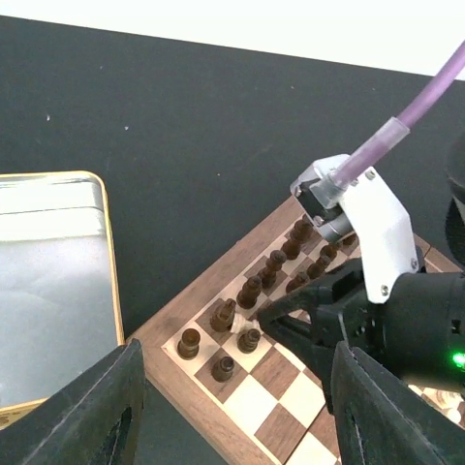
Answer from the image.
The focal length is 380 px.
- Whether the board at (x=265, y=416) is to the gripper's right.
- Yes
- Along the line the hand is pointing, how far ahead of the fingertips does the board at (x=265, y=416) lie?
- Roughly 12.2 centimetres.
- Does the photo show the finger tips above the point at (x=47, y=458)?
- Yes.
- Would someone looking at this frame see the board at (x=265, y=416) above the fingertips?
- No.
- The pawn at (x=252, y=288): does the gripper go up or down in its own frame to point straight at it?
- The gripper should go down.
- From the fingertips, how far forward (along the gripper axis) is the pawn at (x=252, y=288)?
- It's 17.7 centimetres.
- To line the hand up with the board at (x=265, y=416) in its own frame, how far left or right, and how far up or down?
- Go 1.8 centimetres right and 17.0 centimetres down.
